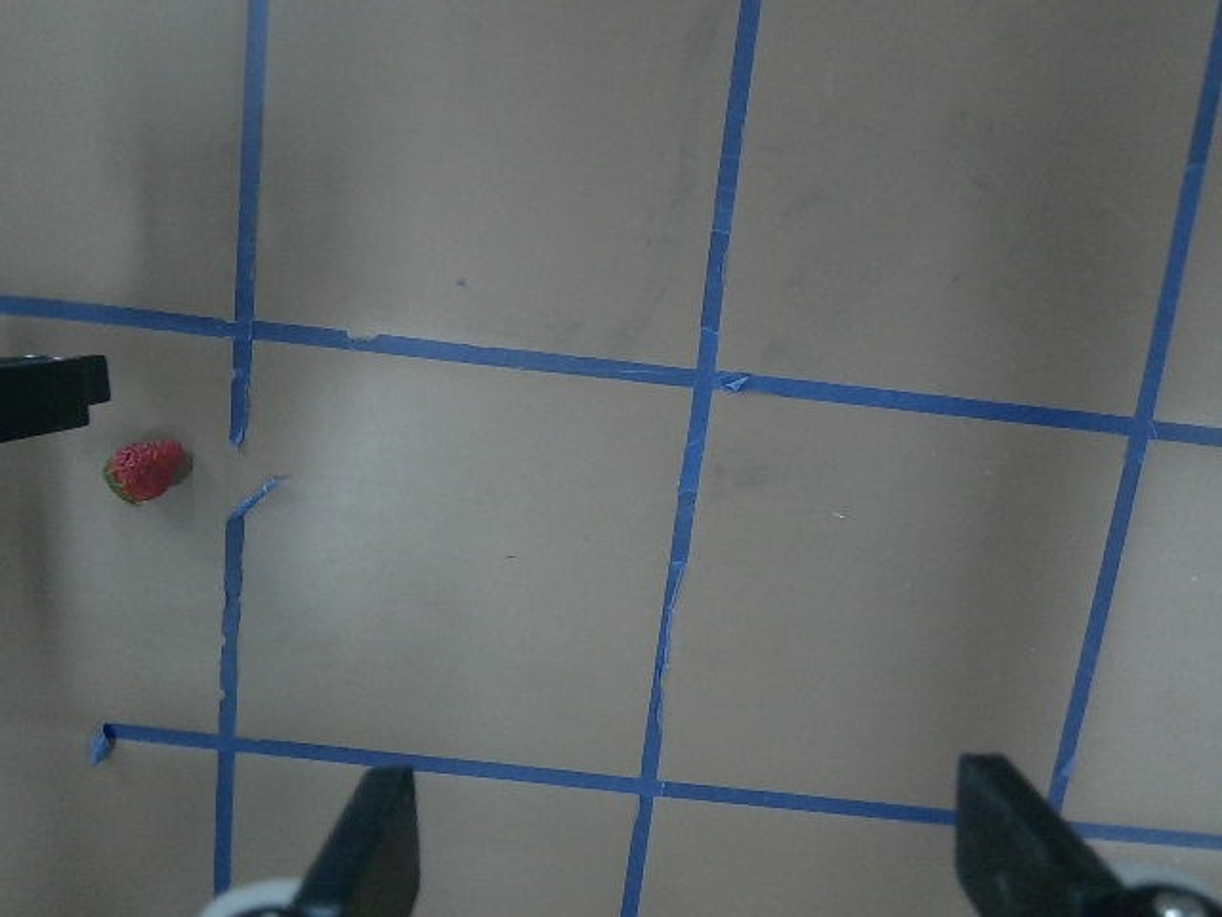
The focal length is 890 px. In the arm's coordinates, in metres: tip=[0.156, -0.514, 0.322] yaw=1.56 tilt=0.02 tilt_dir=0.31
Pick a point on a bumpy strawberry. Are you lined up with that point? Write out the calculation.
Bumpy strawberry: at (142, 469)
Spot straight below the gripper: (639, 496)
Gap right in the image ≈ -0.255 m
Gap up in the image ≈ 0.025 m
Image right, in the arm's axes = (cos(yaw), sin(yaw)) = (cos(1.56), sin(1.56)) = (0.011, 1.000)
Image up, in the arm's axes = (-sin(yaw), cos(yaw)) = (-1.000, 0.011)
Move = gap right · image right + gap up · image up = -0.255 · (0.011, 1.000) + 0.025 · (-1.000, 0.011) = (-0.028, -0.255) m
Target = tip + move = (0.156, -0.514) + (-0.028, -0.255) = (0.128, -0.769) m
Distance to move = √((-0.028)² + (-0.255)²) = 0.257 m
Lined up (within 0.02 m)? 0.257 ≥ 0.02, so no
